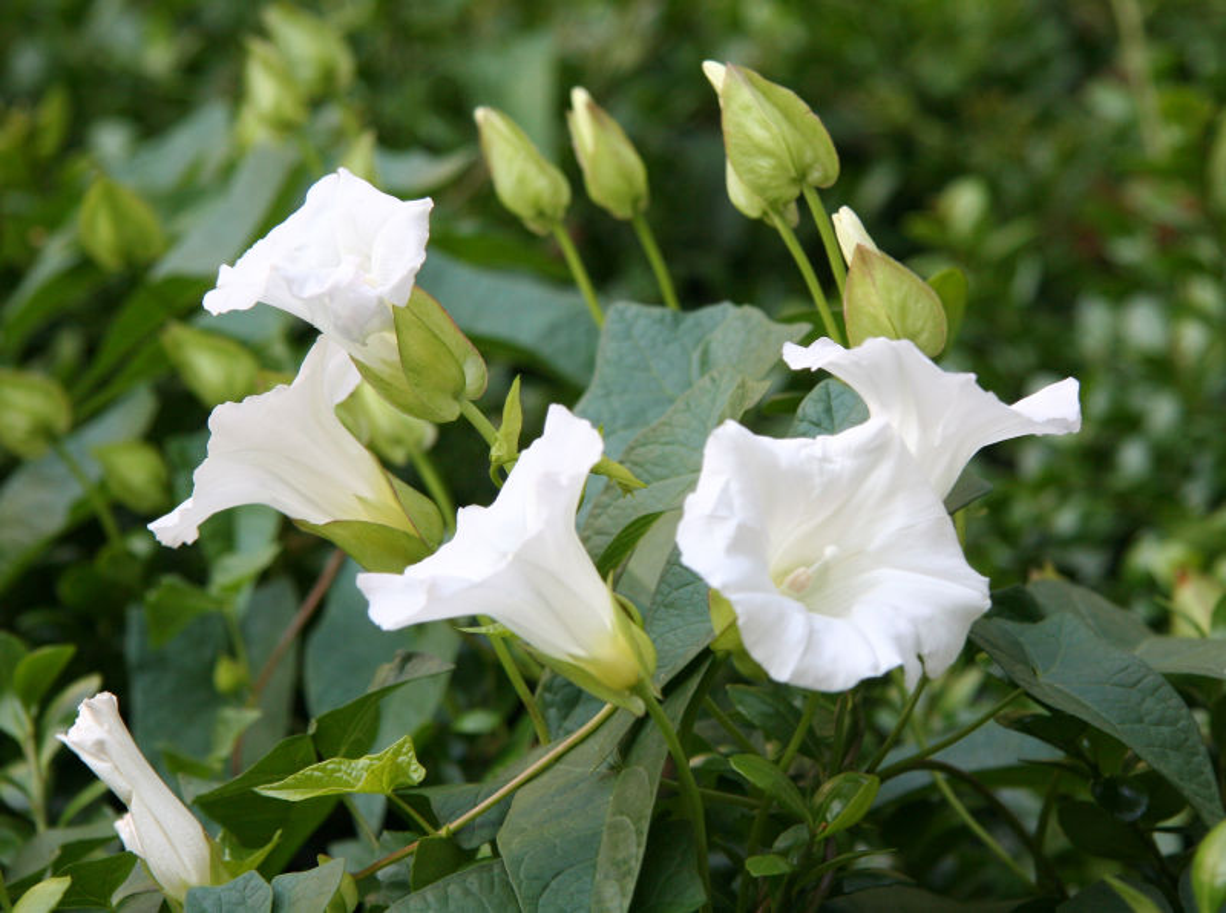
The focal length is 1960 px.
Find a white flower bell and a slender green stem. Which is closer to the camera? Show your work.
White flower bell: at (831, 555), depth ≈ 32.8 cm
Slender green stem: at (501, 792), depth ≈ 36.5 cm
Comparison: 32.8 < 36.5
Closer to the camera: white flower bell
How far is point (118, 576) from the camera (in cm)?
54.6
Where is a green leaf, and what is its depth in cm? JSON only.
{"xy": [353, 775], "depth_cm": 35.5}
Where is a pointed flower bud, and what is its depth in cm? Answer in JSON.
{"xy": [141, 798], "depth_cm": 35.7}
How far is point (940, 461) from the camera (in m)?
0.344
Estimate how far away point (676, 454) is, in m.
0.381
